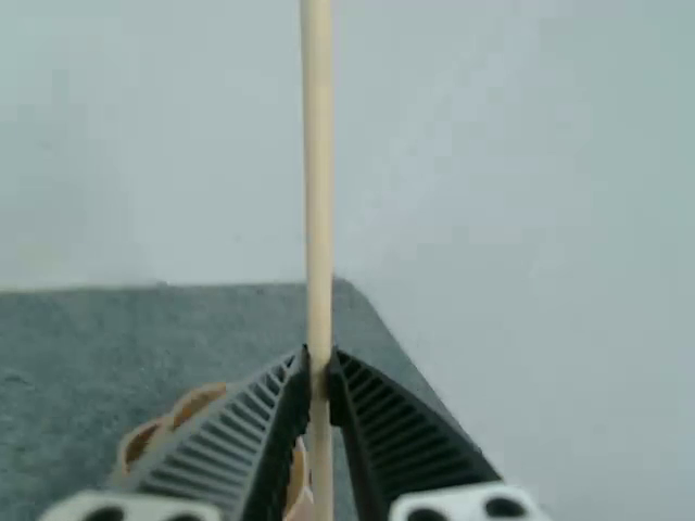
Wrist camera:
Give the depth of the point at 480,504 relative to the camera. (Unit: cm) Tell me briefly.
Answer: 7.2 centimetres.
Compare the depth of the point at 425,465 and the point at 357,375; which is closer to the camera? Tell me briefly.
Answer: The point at 425,465, by the look of it.
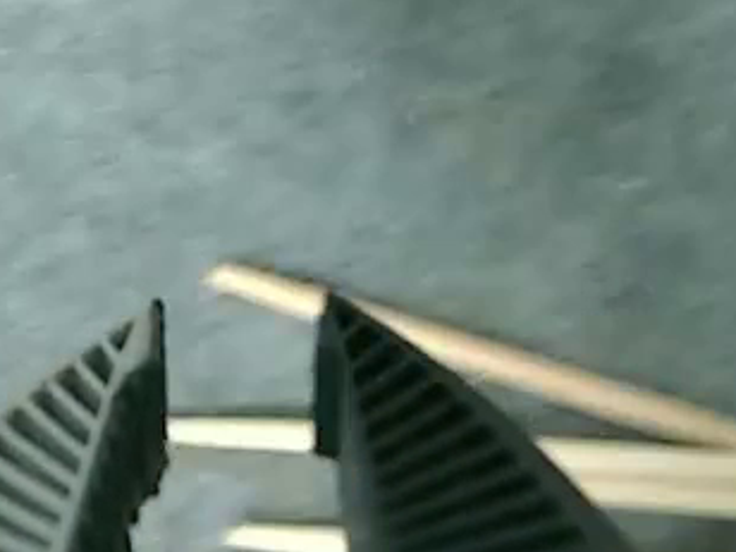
Give the depth of the point at 448,149 relative to the camera. (Unit: cm) Tell me briefly.
Answer: 20.5 centimetres.
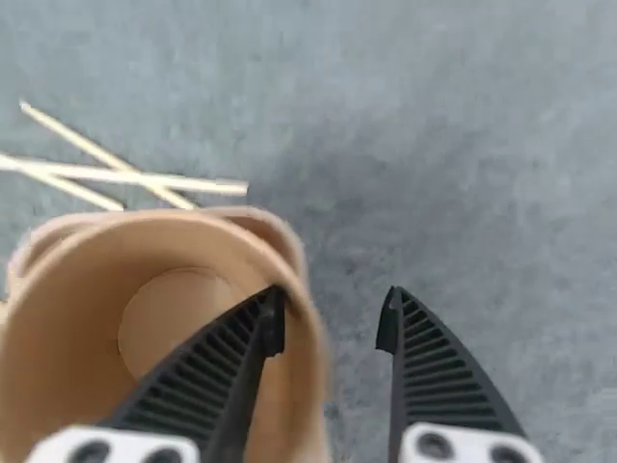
Give the depth of the point at 491,265 relative to the camera. (Unit: cm) Tell me briefly.
Answer: 28.8 centimetres.
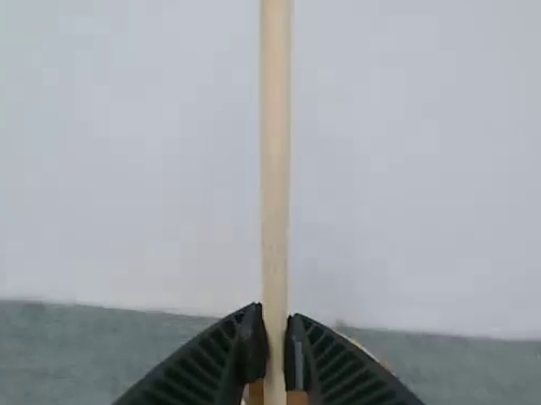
Give the depth of the point at 17,118 relative to the camera. (Unit: cm) Tell me briefly.
Answer: 43.3 centimetres.
